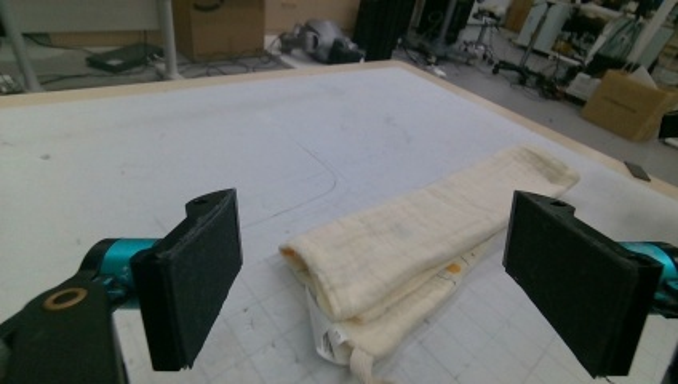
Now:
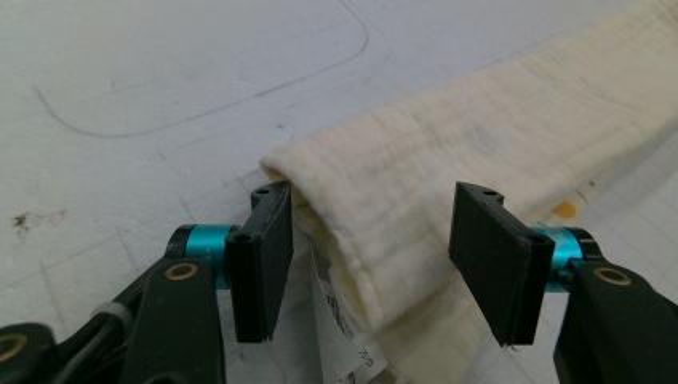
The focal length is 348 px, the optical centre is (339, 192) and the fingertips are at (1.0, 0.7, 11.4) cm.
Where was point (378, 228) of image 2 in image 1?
[340, 271]
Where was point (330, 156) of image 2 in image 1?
[314, 239]
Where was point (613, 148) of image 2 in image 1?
[473, 231]
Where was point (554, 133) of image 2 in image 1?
[441, 226]
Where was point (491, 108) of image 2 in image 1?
[405, 214]
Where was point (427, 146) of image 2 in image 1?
[367, 235]
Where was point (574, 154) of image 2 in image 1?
[451, 236]
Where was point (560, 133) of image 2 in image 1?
[444, 226]
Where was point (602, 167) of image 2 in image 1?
[468, 242]
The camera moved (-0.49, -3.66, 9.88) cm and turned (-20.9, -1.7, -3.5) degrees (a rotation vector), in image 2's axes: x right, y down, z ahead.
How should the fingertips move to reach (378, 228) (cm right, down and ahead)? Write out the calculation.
Match in image 1: (340, 271)
Lens distortion: small
Corrected for the turn = (340, 271) rotated by (20.9, 1.7, 3.5) degrees = (349, 143)
Parallax in y = 143 - 228 = -85 px
Pixels from centre = 143 - 192 = -49 px
Depth = (focal length * move down - pixels from centre * move ahead) / parallax = (348 * (-3.66) - (-49) * 9.88) / (-85) = (-1273.68 - (-484.12)) / (-85) = -789.56 / (-85) = 9.3 cm
Right of the camera = (x - centre x) * depth / focal length = (378 - 339) * 9.3 / 348 = 1.0 cm
Down from the camera = (y - centre y) * depth / focal length = (228 - 192) * 9.3 / 348 = 1.0 cm
From the fingertips = (right, down, depth) - fingertips = (1.0, 1.0, 9.3) - (1.0, 0.7, 11.4) = (0.0, 0.3, -2.1) cm
Between the fingers? yes
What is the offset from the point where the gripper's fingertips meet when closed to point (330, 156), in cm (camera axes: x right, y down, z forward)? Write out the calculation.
Match in image 1: (314, 239)
Lens distortion: small
Corrected for the turn = (314, 239) rotated by (20.9, 1.7, 3.5) degrees = (325, 109)
Parallax in y = 109 - 156 = -47 px
Pixels from centre = 109 - 192 = -83 px
Depth = (focal length * move down - pixels from centre * move ahead) / parallax = (348 * (-3.66) - (-83) * 9.88) / (-47) = (-1273.68 - (-820.04)) / (-47) = -453.64 / (-47) = 9.7 cm
Right of the camera = (x - centre x) * depth / focal length = (330 - 339) * 9.7 / 348 = -0.3 cm
Down from the camera = (y - centre y) * depth / focal length = (156 - 192) * 9.7 / 348 = -1.0 cm
From the fingertips = (right, down, depth) - fingertips = (-0.3, -1.0, 9.7) - (1.0, 0.7, 11.4) = (-1.3, -1.7, -1.7) cm
Between the fingers? no
